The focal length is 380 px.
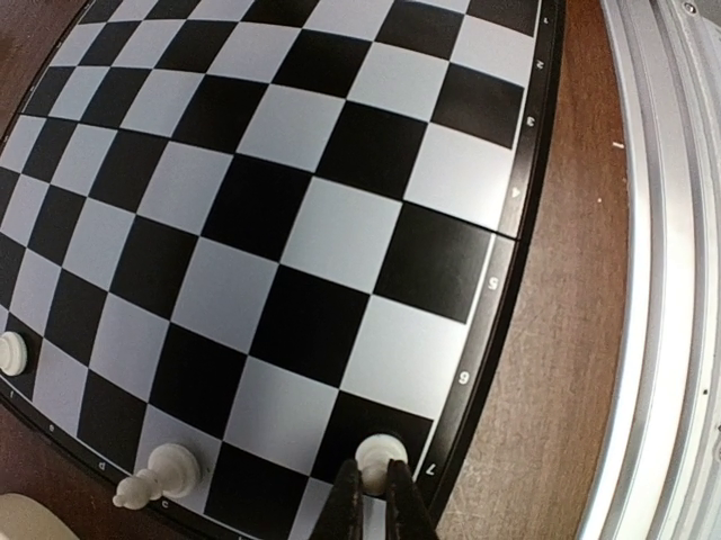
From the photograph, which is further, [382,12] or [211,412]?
[382,12]

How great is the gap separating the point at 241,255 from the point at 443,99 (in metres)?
0.091

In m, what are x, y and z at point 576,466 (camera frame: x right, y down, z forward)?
(0.081, 0.073, 0.123)

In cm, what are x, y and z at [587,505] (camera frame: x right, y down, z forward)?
(8.9, 9.3, 12.0)

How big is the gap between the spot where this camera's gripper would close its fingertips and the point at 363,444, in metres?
0.017

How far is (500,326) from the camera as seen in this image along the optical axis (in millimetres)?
116

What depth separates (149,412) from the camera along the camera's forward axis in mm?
114

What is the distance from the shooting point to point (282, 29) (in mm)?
134

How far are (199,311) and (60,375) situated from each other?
0.248ft

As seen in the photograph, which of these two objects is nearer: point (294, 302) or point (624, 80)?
point (294, 302)

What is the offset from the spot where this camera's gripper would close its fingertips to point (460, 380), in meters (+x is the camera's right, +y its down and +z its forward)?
(0.027, -0.022, 0.021)

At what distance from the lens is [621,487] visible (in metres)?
0.120

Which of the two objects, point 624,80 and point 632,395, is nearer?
point 632,395

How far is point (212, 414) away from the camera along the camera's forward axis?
114 millimetres

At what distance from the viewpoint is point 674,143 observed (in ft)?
0.457

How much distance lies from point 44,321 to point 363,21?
7.31 inches

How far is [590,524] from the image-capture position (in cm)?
11.8

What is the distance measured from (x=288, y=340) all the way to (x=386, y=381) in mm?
33

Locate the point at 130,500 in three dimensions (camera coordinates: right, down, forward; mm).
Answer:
(-67, 61, 79)

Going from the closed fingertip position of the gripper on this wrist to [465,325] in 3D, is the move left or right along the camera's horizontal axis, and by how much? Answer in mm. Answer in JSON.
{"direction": "right", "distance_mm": 29}

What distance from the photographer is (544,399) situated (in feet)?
0.416

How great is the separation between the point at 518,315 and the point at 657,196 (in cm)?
9.3

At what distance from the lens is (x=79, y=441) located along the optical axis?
11.3 cm

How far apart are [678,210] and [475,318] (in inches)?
4.74

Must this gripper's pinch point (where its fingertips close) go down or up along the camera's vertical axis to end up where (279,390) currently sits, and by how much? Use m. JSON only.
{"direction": "up", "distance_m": 0.018}
